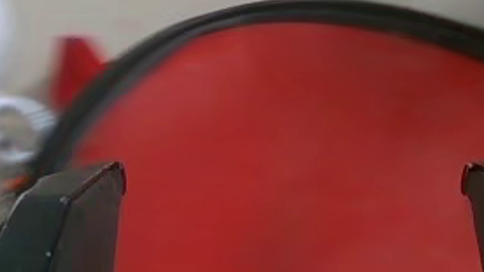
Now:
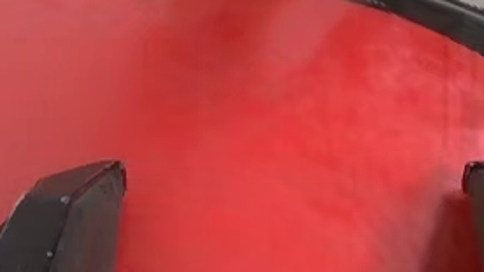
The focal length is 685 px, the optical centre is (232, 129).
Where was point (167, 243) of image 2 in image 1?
[390, 170]
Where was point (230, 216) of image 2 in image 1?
[427, 165]
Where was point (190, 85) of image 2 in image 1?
[410, 95]
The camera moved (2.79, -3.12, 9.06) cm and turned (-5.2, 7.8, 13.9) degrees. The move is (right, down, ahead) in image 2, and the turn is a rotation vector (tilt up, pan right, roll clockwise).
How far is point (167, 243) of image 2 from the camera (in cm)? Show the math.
Match in image 1: (390, 170)
Lens distortion: small
Corrected for the turn = (390, 170) rotated by (5.2, -7.8, -13.9) degrees = (293, 81)
Disparity in y = 81 − 243 = -162 px
Pixels from centre = 81 − 129 = -48 px
Depth = (focal length × move down − pixels from centre × move ahead) ÷ disparity = (685 × (-3.12) − (-48) × 9.06) ÷ (-162) = (-2137.2 − (-434.88)) ÷ (-162) = -1702.32 ÷ (-162) = 10.5 cm
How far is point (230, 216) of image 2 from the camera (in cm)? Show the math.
Match in image 1: (427, 165)
Lens distortion: small
Corrected for the turn = (427, 165) rotated by (5.2, -7.8, -13.9) degrees = (326, 68)
Disparity in y = 68 − 216 = -148 px
Pixels from centre = 68 − 129 = -61 px
Depth = (focal length × move down − pixels from centre × move ahead) ÷ disparity = (685 × (-3.12) − (-61) × 9.06) ÷ (-148) = (-2137.2 − (-552.66)) ÷ (-148) = -1584.54 ÷ (-148) = 10.7 cm
